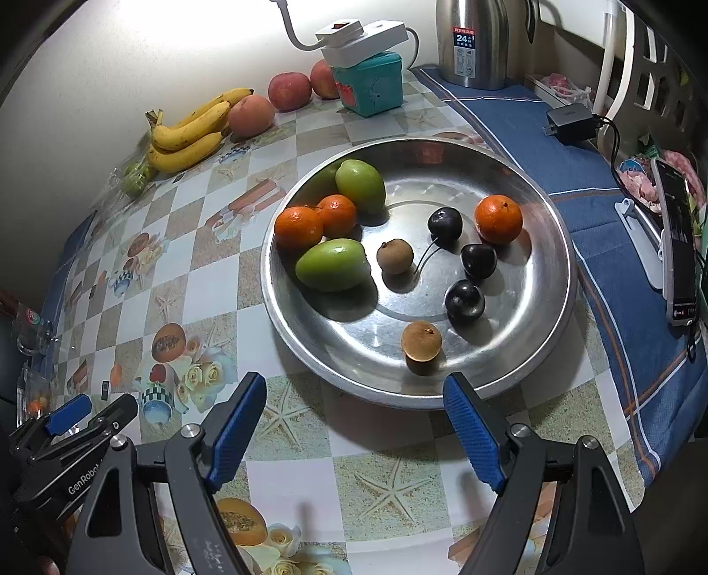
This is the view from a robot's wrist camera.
<question>open gripper how much for the green fruit at (332, 266) in centimetres? Tell me briefly.</question>
<answer>Around 3.5 centimetres, I'd say.</answer>
<question>How long do you think the green fruit at (332, 266) is in centimetres? Tell me briefly.</question>
<answer>Somewhere around 5.1 centimetres.</answer>
<question>Please compare the tangerine at (337, 210) and the small brown round fruit at (421, 342) and say which is nearer to the camera. Tell me briefly.</question>
<answer>The small brown round fruit is closest.</answer>
<question>How far is it from the tangerine at (337, 210) over to the small brown round fruit at (421, 342) in centimetres? Tell me briefly.</question>
<answer>Straight line: 11.8 centimetres.</answer>
